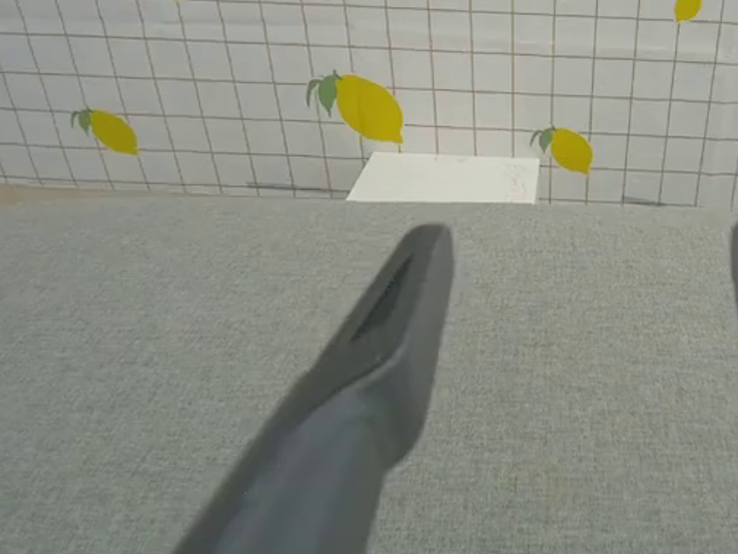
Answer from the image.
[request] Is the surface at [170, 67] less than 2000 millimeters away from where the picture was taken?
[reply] yep
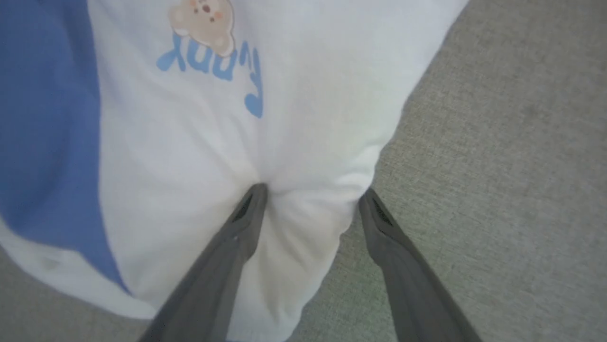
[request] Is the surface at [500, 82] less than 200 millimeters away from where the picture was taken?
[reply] yep
